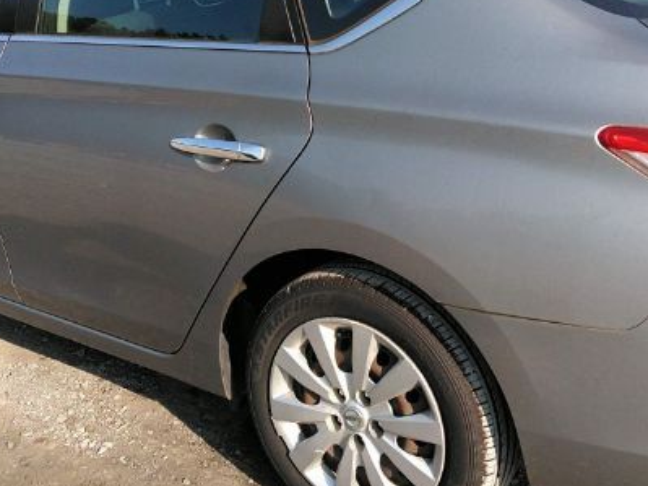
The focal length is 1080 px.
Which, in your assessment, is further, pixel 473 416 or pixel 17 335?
pixel 17 335

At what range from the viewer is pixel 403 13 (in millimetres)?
2431

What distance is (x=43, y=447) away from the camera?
327 centimetres

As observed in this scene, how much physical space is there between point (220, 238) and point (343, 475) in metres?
0.67

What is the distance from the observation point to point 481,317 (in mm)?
2318

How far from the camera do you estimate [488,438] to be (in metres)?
2.44

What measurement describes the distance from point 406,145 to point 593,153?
41cm

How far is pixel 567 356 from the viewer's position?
2251 millimetres

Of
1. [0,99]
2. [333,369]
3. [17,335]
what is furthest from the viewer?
[17,335]

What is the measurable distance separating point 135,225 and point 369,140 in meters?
0.78

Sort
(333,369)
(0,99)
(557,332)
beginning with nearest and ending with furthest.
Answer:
(557,332), (333,369), (0,99)

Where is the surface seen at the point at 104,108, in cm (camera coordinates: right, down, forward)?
(-59, -36, 287)

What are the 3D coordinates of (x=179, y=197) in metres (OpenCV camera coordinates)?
(-0.37, -0.12, 2.74)

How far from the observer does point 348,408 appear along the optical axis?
2647 mm

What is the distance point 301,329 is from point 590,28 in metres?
0.99

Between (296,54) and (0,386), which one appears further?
(0,386)

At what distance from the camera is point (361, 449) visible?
268 centimetres

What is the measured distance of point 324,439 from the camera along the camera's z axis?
8.96ft

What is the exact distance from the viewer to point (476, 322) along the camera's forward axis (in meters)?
2.33

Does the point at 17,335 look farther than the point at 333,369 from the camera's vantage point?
Yes

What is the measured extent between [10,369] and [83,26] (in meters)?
1.32

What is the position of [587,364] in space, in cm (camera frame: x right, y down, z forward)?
(54, 25, 224)

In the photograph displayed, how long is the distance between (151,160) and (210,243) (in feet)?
0.88
